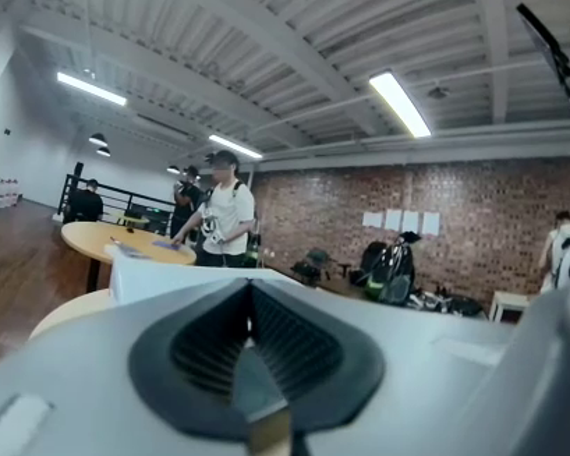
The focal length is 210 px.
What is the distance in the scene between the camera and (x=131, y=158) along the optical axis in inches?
141.82

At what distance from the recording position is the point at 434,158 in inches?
99.72

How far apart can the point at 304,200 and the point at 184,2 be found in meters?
3.525

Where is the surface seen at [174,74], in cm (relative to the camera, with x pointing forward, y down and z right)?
(190.0, -187.0, -132.4)

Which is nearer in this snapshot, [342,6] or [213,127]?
[342,6]

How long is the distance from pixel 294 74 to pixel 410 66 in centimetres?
127.1

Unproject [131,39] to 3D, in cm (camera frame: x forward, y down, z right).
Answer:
(138.6, -214.2, -173.6)

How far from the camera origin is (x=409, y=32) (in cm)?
121.7

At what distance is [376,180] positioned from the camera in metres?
3.126

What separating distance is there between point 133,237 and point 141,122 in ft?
11.161

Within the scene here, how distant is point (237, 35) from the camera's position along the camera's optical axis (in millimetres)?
1472

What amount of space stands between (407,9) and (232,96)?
2.352 m

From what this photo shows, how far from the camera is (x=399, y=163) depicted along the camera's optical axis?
9.433ft

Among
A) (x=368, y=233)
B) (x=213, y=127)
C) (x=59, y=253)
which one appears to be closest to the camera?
(x=59, y=253)

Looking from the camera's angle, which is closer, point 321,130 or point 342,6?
point 342,6

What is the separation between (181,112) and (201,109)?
53.0cm

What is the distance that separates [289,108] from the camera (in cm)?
284.7

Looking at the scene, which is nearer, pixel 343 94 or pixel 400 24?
pixel 400 24

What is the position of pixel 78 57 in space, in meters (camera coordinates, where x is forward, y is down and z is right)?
(1.474, -2.368, -2.980)

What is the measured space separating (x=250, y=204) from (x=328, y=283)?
31.57 inches

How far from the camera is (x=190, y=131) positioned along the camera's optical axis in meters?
3.693

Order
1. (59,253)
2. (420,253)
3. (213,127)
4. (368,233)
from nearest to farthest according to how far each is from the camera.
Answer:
(59,253) < (420,253) < (368,233) < (213,127)

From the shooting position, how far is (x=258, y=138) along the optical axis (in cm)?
404.9
